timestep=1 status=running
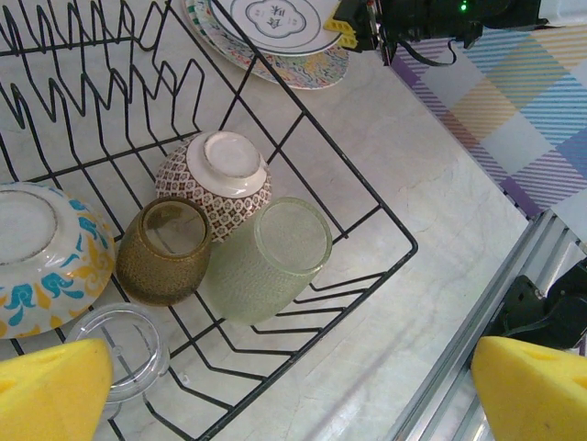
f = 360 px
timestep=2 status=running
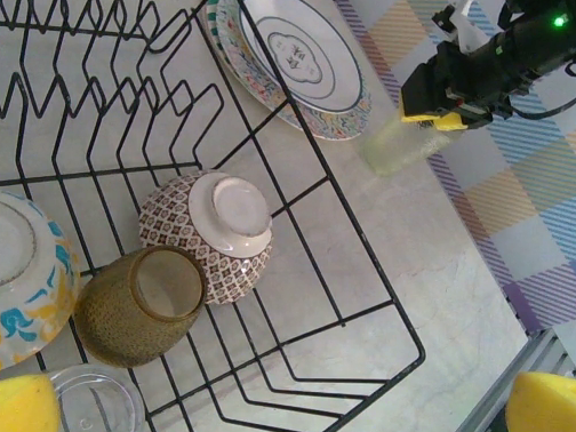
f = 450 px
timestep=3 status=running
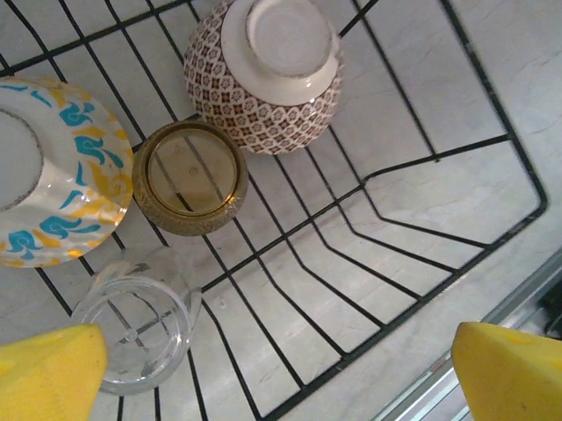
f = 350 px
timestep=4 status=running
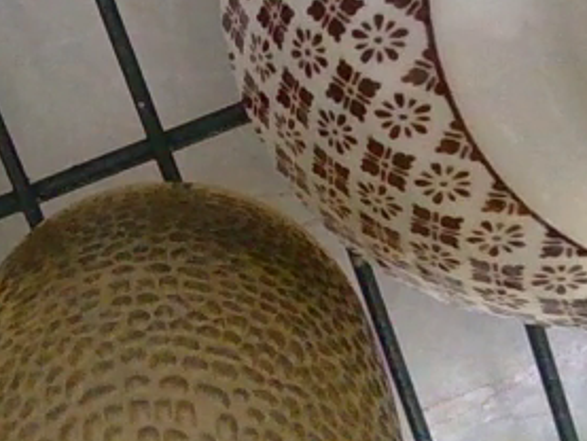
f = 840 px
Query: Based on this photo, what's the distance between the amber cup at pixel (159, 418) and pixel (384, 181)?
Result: Around 1.7 in.
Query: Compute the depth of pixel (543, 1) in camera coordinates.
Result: It's 3.4 in away.
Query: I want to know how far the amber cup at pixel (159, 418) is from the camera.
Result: 3.3 in or so.
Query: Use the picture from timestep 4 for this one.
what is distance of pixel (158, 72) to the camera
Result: I'd estimate 6.4 in.
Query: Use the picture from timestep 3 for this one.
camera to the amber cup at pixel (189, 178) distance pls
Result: Estimated at 6.6 in.
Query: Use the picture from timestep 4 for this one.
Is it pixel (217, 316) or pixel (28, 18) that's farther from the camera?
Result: Pixel (28, 18) is the more distant one.
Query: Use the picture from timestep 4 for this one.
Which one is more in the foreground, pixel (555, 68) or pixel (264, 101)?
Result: The closer one is pixel (555, 68).
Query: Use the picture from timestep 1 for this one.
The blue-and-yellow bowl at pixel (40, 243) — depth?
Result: Estimated at 9.1 in.
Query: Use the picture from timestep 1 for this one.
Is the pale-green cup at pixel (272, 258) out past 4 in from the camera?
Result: Yes
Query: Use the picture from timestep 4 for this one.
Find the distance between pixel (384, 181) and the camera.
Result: Its depth is about 4.3 in.
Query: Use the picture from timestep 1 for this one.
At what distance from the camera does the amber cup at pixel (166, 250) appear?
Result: About 9.6 in.
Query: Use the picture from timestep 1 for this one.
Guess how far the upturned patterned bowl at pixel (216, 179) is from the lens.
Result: The camera is 12.1 in from the upturned patterned bowl at pixel (216, 179).
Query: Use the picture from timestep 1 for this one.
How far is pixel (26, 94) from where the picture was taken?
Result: I'd estimate 14.1 in.
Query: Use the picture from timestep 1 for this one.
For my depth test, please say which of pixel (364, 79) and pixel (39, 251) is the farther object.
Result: Looks like pixel (364, 79).
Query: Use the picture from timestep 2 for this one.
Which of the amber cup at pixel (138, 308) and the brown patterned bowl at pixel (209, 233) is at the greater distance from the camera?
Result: The brown patterned bowl is farther.
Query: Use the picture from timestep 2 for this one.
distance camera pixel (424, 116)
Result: It's roughly 19.5 in from the lens.
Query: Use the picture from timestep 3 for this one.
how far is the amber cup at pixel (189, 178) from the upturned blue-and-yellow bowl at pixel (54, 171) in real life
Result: Looks like 2.8 in.
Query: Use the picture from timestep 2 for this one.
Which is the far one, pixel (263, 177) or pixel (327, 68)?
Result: Pixel (327, 68) is the more distant one.
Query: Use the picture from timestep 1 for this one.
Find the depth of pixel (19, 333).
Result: Somewhere near 9.7 in.
